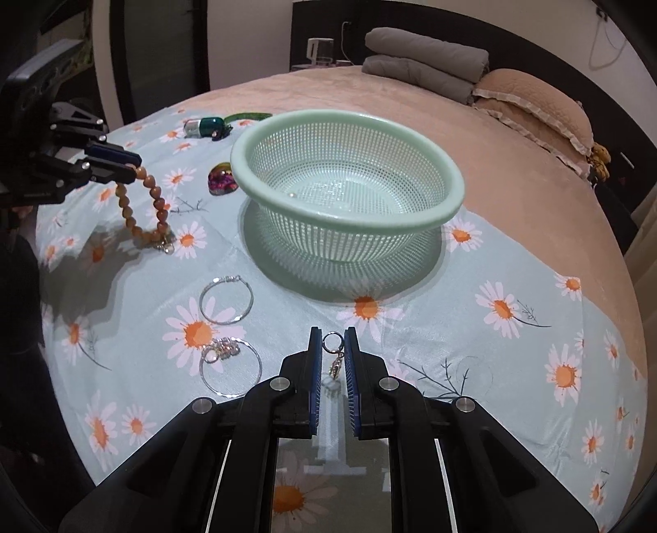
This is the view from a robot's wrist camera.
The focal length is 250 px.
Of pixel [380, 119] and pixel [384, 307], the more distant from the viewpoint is pixel [380, 119].
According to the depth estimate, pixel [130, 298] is 17.7cm from the camera.
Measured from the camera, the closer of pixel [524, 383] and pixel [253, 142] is pixel [524, 383].
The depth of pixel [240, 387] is 15.0cm.
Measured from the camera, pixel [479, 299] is 20.0cm away.
